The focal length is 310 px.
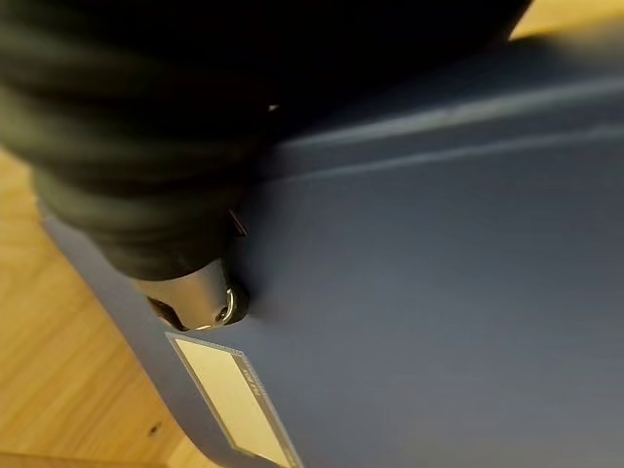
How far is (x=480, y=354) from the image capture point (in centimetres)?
7.8

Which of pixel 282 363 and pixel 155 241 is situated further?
pixel 282 363

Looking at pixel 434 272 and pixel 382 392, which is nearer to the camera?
pixel 434 272

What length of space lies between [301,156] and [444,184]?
1.19 inches

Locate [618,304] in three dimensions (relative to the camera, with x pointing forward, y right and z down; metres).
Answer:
(0.060, 0.064, 0.011)

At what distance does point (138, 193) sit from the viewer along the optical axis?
0.06m

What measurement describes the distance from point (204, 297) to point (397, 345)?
0.189 feet

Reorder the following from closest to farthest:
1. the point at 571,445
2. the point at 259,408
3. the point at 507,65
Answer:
the point at 507,65 → the point at 571,445 → the point at 259,408

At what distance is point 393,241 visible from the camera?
0.07m

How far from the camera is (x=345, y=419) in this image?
0.376 feet

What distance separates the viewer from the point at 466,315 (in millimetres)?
76

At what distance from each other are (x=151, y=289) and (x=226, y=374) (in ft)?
0.21

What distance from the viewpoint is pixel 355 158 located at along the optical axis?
0.07 meters

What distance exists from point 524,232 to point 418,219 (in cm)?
2.0

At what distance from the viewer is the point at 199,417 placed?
16.9 centimetres

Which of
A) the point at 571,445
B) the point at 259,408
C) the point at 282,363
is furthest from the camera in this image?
the point at 259,408

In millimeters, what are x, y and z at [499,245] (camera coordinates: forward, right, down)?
(65, 43, -1)

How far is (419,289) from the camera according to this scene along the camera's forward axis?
77 mm

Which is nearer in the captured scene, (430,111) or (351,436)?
(430,111)

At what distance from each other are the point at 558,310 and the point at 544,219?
0.02 m

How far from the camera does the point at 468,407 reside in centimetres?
8.6

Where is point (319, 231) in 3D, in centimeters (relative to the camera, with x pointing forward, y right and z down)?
(7.8, 0.6, -0.4)

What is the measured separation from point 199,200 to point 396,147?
4.3cm
